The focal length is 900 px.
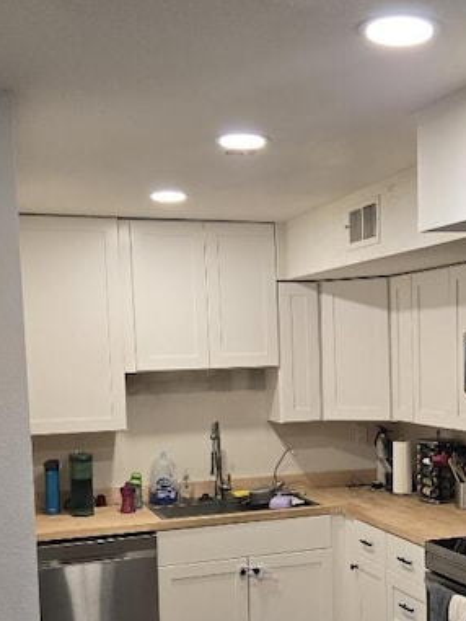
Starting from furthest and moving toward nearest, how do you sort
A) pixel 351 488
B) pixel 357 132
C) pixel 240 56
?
pixel 351 488 > pixel 357 132 > pixel 240 56

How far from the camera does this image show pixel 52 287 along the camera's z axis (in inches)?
174

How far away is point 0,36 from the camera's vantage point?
207 centimetres

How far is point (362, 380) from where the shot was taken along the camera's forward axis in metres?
4.65

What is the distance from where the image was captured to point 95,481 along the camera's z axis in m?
4.67

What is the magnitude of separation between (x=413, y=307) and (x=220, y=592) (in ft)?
5.42

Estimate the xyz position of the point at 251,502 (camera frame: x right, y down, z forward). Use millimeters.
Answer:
(95, 991, 4560)

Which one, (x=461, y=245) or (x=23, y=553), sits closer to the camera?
(x=23, y=553)

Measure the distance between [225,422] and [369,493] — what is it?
88 centimetres

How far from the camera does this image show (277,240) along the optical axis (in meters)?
4.81

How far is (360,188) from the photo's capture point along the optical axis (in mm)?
3833

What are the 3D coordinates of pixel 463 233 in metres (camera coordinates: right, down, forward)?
(0.73, -0.24, 2.86)

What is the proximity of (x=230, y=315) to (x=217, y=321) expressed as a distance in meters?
0.08

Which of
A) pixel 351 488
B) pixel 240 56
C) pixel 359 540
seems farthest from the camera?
pixel 351 488

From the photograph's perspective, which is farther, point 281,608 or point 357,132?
point 281,608

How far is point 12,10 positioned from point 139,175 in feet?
5.46

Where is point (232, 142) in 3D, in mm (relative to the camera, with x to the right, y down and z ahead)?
(3, -532, 3012)

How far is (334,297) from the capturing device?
479cm

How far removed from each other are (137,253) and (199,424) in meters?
1.00

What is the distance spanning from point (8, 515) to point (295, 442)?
2809 mm

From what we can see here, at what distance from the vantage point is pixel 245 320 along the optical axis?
475cm

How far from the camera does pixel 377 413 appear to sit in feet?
15.0

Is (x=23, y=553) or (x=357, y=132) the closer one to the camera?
(x=23, y=553)
